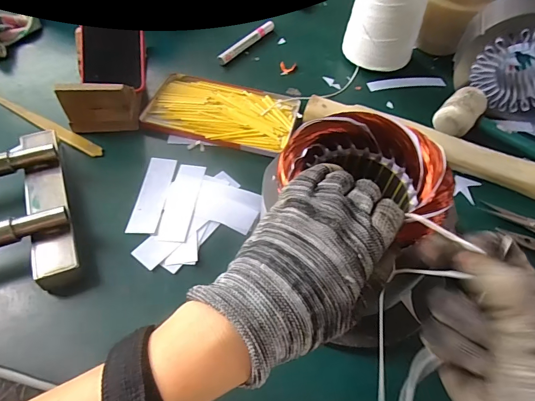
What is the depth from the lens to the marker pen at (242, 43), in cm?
61.4
